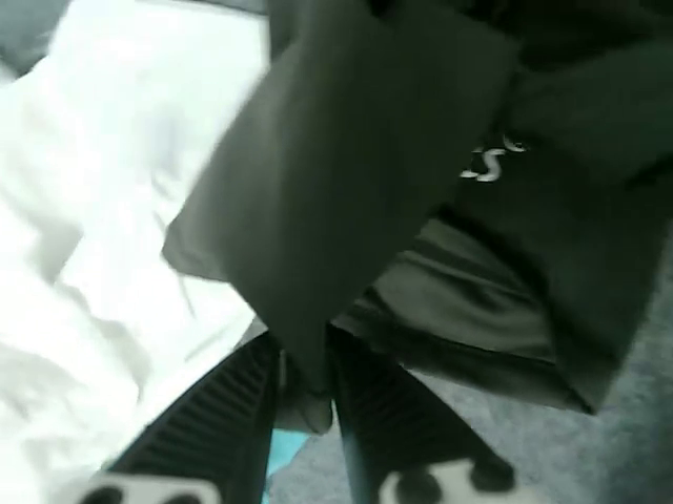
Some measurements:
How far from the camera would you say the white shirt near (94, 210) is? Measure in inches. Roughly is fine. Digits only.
8
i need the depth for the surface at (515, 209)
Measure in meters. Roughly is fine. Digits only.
0.16
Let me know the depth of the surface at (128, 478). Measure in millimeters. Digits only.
75
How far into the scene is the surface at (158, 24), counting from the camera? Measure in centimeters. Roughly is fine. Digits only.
17
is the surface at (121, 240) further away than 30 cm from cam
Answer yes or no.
no
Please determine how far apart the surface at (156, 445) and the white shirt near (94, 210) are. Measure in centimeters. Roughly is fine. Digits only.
13
